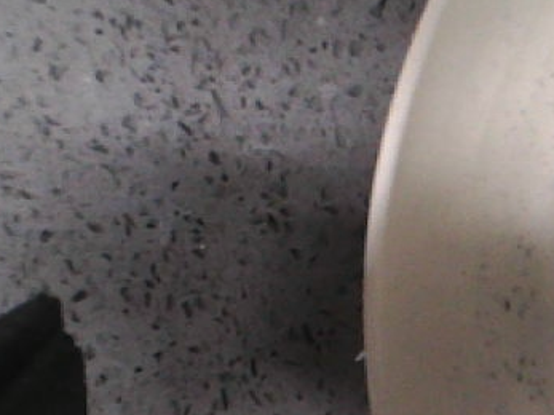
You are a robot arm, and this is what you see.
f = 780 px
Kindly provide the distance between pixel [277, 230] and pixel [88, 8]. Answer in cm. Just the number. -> 5.4
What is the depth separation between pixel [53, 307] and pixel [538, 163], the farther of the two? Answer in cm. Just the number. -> 3.7
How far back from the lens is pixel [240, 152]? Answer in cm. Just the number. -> 14.8
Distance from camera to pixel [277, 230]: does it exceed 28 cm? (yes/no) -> No
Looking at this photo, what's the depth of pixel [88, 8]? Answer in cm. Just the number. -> 15.1
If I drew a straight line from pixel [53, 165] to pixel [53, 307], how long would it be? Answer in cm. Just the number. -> 6.4
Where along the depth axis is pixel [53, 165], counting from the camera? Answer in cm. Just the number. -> 15.6
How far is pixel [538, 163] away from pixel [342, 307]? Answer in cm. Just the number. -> 4.5
